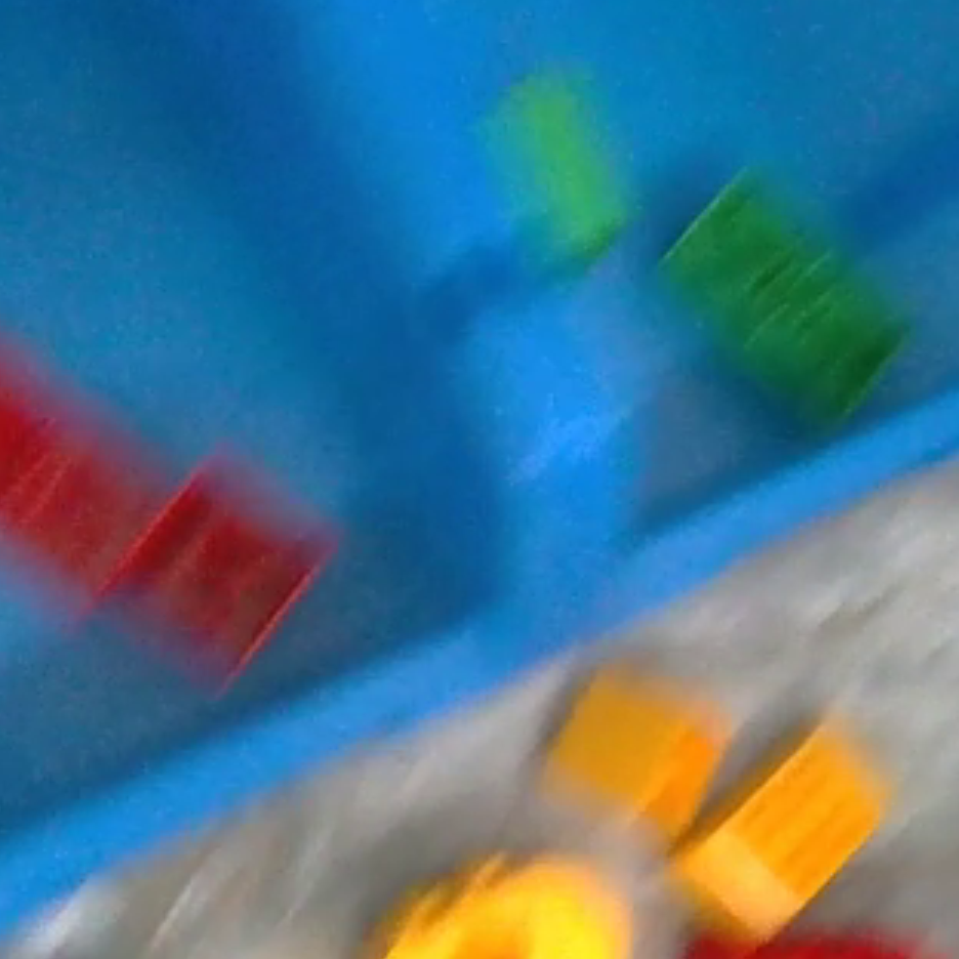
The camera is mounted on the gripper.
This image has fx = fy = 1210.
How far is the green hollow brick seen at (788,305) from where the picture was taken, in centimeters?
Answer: about 31.9 centimeters
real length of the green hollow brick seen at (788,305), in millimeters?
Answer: about 64 millimeters
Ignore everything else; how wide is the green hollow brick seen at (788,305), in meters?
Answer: about 0.039 meters
